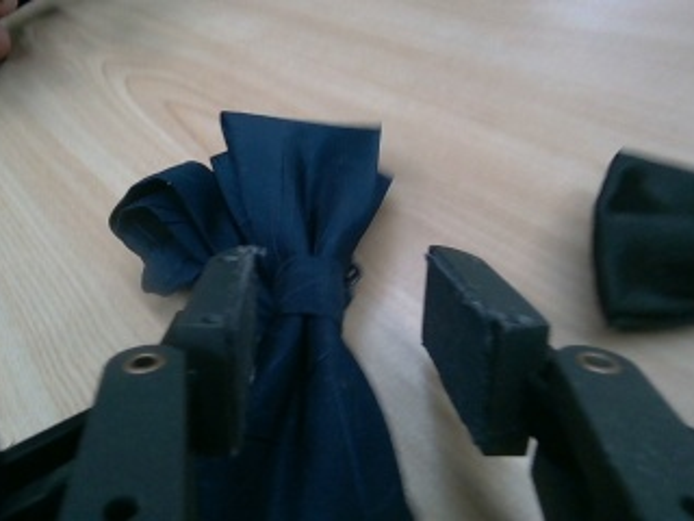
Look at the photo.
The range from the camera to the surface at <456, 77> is 182 mm.
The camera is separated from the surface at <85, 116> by 216 mm.
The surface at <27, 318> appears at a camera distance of 147 mm.
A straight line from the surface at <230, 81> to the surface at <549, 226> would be 149 mm long.
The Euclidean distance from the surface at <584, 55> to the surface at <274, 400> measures 165 mm.
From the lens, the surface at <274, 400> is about 92 mm away.
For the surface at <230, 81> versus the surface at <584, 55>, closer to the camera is the surface at <584, 55>.
